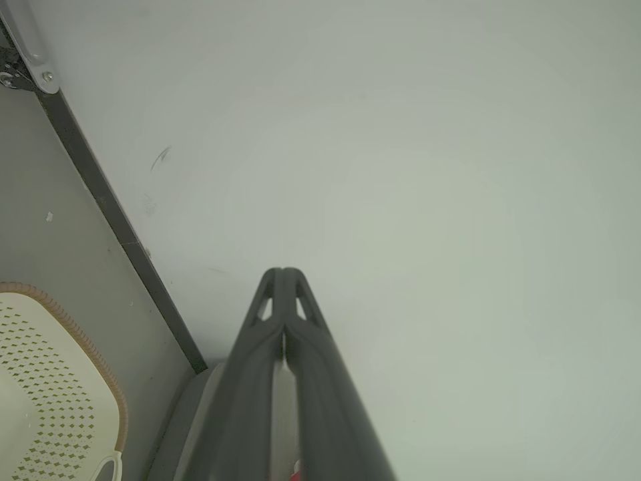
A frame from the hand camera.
Prompt: Seen from the camera, which is farther off, the pale wall seen at 461,200 or the spot at pixel 37,450?
Response: The pale wall seen at 461,200.

Prompt: Seen from the camera, which is farther off, the spot at pixel 179,224 or the spot at pixel 207,363?
Response: The spot at pixel 207,363.

Prompt: Seen from the camera, which is farther off, the spot at pixel 48,347 or the spot at pixel 447,213?
Response: The spot at pixel 447,213.

Prompt: Seen from the camera, which is farther off, the spot at pixel 413,351 or the spot at pixel 185,145?
Response: The spot at pixel 413,351.

Prompt: what is distance between the spot at pixel 48,347 and the spot at pixel 185,145
Response: 34.9 centimetres.

Prompt: Can you estimate how far the spot at pixel 207,363 is from the spot at pixel 37,450?
Response: 46.6 centimetres.

Prompt: Roughly how far is the spot at pixel 179,224 from the pale wall seen at 461,200 in the actual scene?
Response: 51.6 centimetres.

